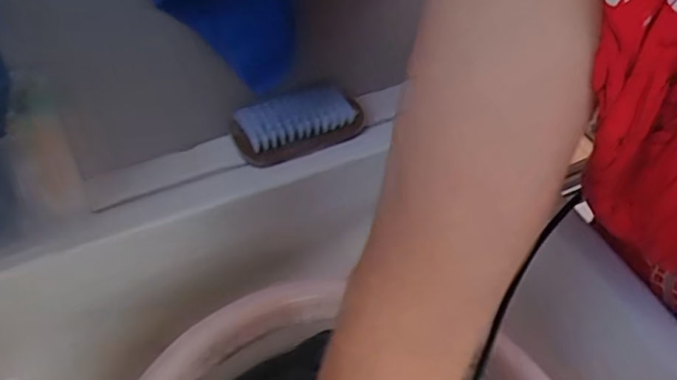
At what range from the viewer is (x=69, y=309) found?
49.0 centimetres

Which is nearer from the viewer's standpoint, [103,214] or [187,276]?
[103,214]

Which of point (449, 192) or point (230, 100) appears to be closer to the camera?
point (449, 192)

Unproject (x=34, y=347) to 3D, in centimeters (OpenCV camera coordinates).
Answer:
(-25.5, 13.2, 48.4)

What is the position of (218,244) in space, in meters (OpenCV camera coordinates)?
(-0.113, 0.052, 0.545)

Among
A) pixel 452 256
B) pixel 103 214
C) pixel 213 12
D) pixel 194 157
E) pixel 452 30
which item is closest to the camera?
pixel 452 30

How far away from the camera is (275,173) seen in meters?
0.529

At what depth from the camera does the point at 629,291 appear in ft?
1.523

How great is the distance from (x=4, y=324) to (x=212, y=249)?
177 mm

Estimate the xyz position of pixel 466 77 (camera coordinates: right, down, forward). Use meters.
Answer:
(0.048, -0.043, 0.218)

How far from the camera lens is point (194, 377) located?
48.3cm

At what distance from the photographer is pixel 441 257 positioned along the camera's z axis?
24.5 centimetres

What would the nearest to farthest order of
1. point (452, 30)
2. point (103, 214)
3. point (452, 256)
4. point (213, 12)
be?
point (452, 30)
point (452, 256)
point (213, 12)
point (103, 214)

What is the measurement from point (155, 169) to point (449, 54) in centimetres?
38.1

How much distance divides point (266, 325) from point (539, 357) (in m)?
0.231

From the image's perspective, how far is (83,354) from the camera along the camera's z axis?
0.520 m

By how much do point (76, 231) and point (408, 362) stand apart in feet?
1.032

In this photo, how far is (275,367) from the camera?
517 millimetres

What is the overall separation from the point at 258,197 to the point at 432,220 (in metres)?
0.305

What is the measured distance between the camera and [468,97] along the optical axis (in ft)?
0.717

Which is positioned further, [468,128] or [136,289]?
[136,289]

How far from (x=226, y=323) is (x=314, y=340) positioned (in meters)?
0.089

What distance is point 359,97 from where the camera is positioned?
0.608 m
